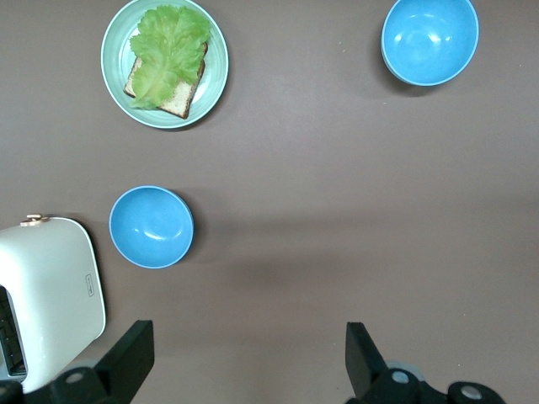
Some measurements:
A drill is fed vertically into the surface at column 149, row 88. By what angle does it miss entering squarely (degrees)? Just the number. 22
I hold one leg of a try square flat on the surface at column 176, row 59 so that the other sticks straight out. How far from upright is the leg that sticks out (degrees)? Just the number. 3
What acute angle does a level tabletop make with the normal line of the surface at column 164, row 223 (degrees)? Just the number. 85
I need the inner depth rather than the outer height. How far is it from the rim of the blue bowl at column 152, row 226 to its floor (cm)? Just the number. 4.1
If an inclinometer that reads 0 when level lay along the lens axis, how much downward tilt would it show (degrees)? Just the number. 80
